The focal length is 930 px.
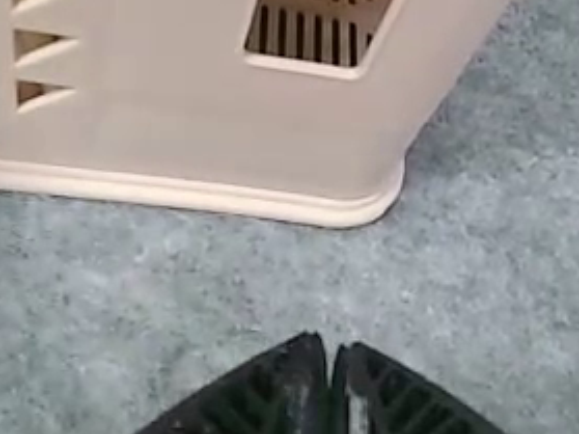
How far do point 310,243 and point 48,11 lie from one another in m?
0.08

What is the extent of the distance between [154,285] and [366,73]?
6.3 centimetres

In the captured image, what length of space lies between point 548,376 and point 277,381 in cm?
10.4

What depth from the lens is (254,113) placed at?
0.618 ft

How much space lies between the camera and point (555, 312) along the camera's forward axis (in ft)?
0.70

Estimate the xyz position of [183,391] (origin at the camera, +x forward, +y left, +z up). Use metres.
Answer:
(0.191, 0.021, -0.035)

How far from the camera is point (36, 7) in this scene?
16.1cm

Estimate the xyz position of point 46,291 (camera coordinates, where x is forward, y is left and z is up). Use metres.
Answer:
(0.195, 0.048, -0.015)

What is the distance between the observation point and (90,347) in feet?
0.63

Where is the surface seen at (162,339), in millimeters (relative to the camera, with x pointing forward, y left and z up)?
(195, 25, -25)

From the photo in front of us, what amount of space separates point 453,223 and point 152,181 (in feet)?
0.23

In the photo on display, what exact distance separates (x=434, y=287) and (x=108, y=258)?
7.1 centimetres

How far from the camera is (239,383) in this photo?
0.12 meters

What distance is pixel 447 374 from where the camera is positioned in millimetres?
202

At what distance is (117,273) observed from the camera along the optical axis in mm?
199

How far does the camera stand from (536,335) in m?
0.21

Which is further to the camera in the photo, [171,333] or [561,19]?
[561,19]

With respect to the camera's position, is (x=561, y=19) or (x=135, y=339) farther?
(x=561, y=19)

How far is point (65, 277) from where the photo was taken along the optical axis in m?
0.20

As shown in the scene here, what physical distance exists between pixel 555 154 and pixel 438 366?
0.222ft
